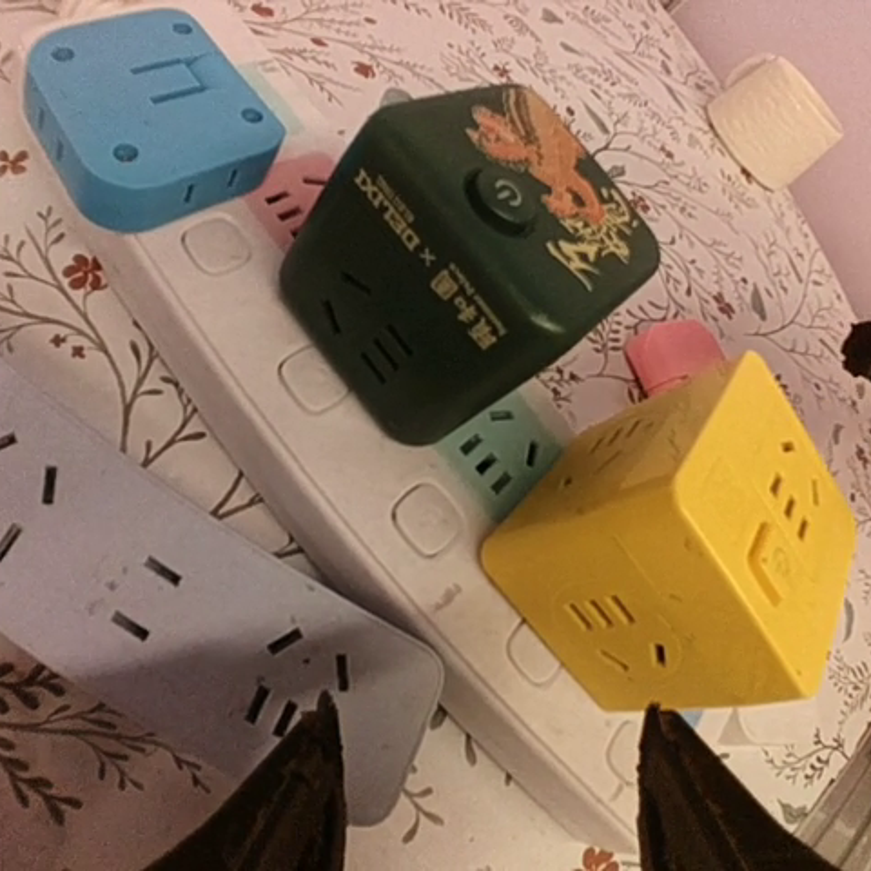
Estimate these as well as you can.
Left/right offset of the yellow cube with respect to the end effector?
A: right by 3.2 cm
B: left by 3.2 cm
A: right by 3.2 cm
How far must I push the gripper forward so the fingertips line up with the yellow cube?
2.1 cm
How far is the yellow cube displaced vertically from the end effector's aim, in the end effector frame?
A: up by 2.7 cm
B: down by 2.7 cm
A: up by 2.7 cm
